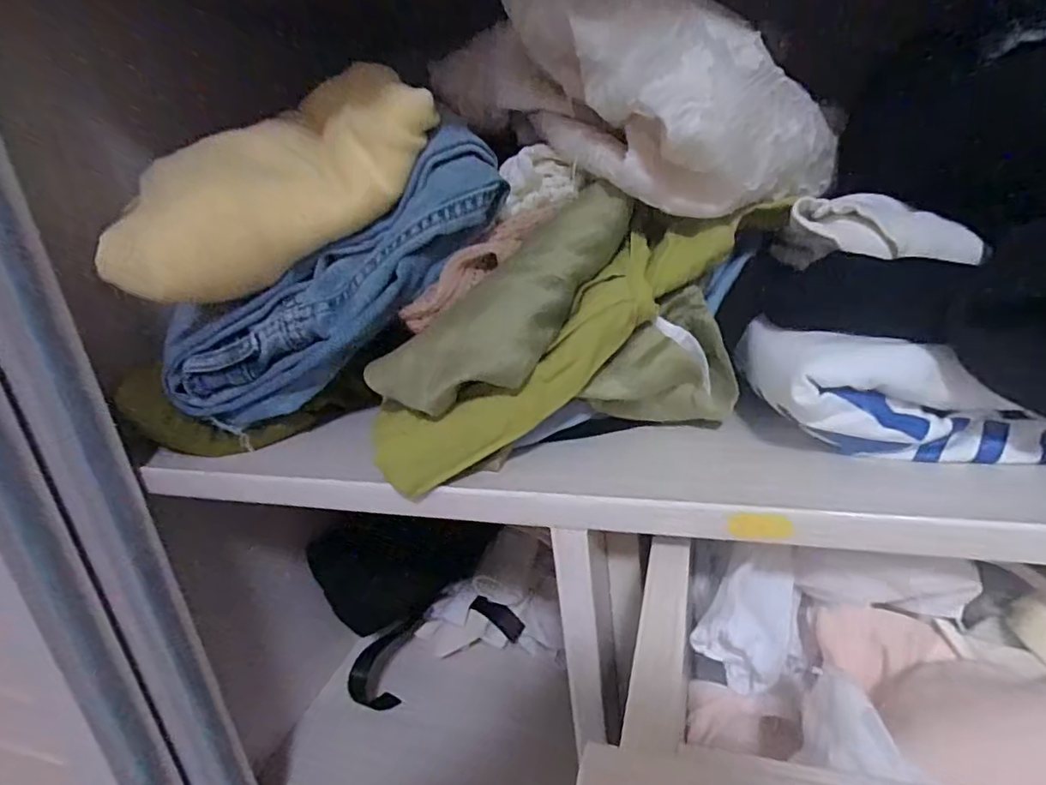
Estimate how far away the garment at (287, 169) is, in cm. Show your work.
Endpoints: (99, 278), (437, 113)
Physical span ≈ 22.4 cm
Span in the image = sqrt((437 - 99)^2 + (278 - 113)^2) = 376 px
Focal length ≈ 580 px
Distance from the camera = focal length * physical span / span in the image = 580 * 22.4 / 376 = 34.6 cm
